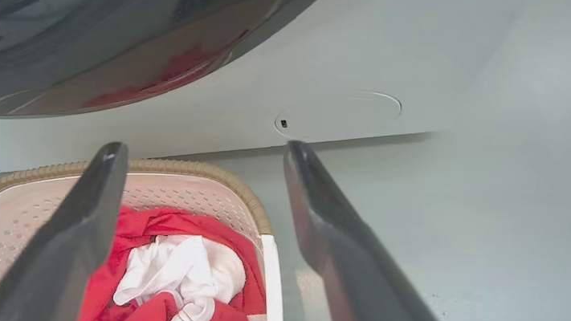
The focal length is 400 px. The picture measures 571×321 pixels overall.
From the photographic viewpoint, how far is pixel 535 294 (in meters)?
0.380

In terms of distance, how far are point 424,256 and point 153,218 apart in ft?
0.849

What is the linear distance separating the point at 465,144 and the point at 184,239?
0.300 m

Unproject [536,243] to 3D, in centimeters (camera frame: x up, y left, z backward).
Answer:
(-7.4, -22.3, -39.5)

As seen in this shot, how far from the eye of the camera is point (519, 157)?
0.426m

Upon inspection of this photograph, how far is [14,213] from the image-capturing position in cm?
32.6

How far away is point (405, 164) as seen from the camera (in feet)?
1.451

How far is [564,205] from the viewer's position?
1.322 ft

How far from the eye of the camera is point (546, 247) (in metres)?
0.392

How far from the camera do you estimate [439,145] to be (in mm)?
443

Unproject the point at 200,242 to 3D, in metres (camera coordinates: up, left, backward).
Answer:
(-0.072, 0.074, -0.341)

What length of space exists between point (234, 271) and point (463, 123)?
0.942 feet

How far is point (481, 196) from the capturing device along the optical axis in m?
0.418
